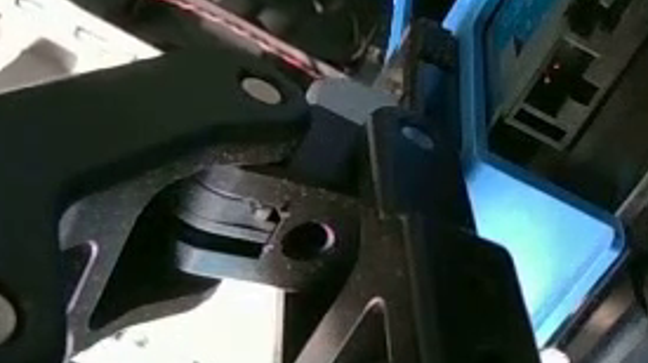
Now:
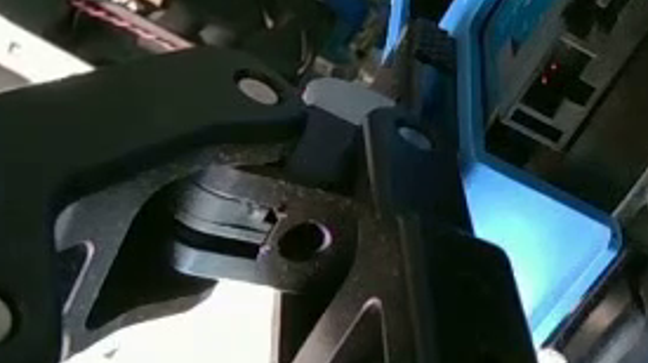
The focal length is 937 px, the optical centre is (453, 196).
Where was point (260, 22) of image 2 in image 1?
[311, 7]
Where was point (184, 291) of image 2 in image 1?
on the gripper
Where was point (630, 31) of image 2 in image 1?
moved
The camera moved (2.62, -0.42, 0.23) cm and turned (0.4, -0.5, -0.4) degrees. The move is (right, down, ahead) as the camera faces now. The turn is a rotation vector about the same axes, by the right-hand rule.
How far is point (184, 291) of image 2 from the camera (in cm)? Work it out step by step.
Match in image 1: it moves with the camera, so can't triangulate
Depth by eye ≈ 11.8 cm
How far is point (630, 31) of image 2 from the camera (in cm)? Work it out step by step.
Match in image 1: it moved, so can't triangulate
Depth by eye ≈ 13.2 cm
